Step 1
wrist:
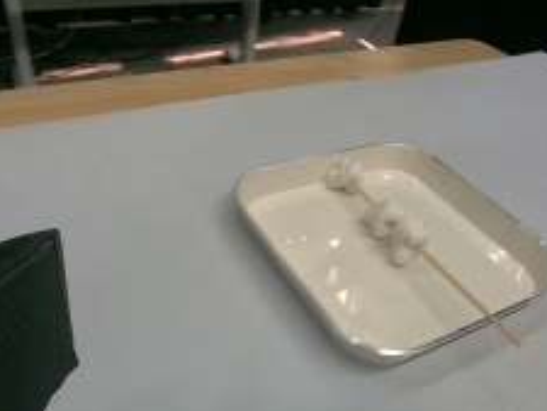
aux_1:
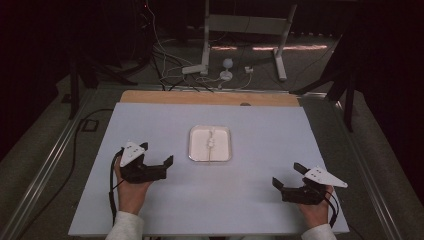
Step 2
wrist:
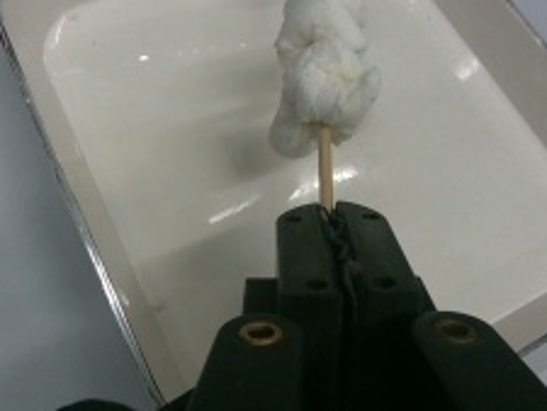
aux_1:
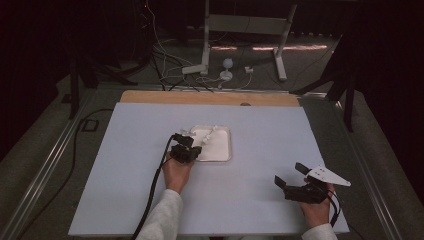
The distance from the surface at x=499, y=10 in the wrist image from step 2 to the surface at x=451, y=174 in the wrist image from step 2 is sixty-one millimetres.
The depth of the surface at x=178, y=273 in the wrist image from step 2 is one hundred twenty-eight millimetres.
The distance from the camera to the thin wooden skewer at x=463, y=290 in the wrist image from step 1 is two hundred seventy-eight millimetres.
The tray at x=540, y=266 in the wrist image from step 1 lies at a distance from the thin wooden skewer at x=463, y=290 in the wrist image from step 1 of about fifty-six millimetres.
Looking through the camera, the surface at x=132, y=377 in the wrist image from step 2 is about one hundred sixteen millimetres away.
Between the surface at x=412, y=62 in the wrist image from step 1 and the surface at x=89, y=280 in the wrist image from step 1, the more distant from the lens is the surface at x=412, y=62 in the wrist image from step 1.
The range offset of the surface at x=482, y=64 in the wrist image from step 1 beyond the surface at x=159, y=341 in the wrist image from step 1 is three hundred twenty-two millimetres.
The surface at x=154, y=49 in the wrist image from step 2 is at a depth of one hundred fifty-eight millimetres.
